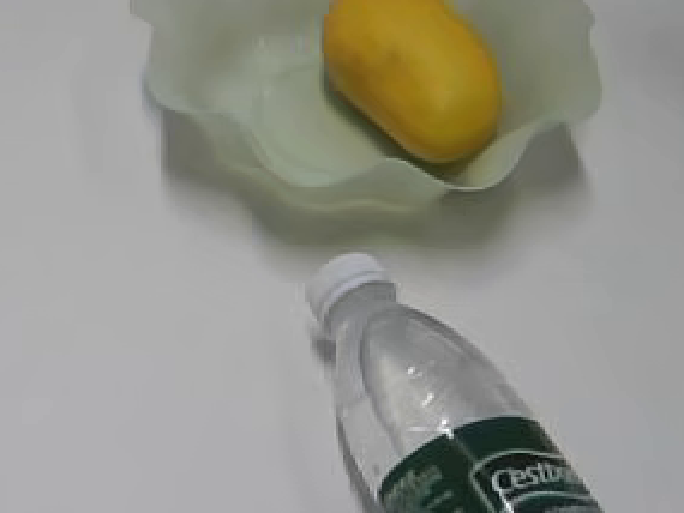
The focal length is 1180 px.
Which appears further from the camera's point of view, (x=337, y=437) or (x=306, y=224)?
(x=306, y=224)

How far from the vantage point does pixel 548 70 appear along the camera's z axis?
0.55m

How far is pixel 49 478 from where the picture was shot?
410 millimetres

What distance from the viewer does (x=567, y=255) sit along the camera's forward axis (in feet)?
1.72

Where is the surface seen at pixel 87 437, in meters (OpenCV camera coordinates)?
(-0.093, 0.067, 0.424)

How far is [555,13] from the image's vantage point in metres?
0.57

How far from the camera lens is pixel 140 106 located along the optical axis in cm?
56.7

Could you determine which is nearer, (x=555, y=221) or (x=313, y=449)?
(x=313, y=449)

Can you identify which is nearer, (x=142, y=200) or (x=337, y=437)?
(x=337, y=437)

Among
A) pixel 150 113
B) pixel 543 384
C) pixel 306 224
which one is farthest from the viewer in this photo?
pixel 150 113

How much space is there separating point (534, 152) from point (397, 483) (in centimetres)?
23.2

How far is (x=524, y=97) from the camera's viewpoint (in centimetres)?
55.0

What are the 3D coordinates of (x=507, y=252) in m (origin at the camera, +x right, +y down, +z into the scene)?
(0.070, -0.001, 0.520)

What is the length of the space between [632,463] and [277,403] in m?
0.13

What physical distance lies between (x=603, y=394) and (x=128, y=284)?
192mm

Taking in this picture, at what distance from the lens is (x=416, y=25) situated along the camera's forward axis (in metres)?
0.54

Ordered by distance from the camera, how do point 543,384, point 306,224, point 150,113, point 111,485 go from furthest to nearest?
1. point 150,113
2. point 306,224
3. point 543,384
4. point 111,485

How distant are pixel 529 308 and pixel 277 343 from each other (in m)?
0.11

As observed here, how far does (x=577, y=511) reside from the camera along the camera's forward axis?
372 millimetres

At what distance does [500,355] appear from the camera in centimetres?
47.7

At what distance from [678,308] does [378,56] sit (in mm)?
166

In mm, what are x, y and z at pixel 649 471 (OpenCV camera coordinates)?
(109, 78, 445)

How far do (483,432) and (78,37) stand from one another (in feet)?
1.08
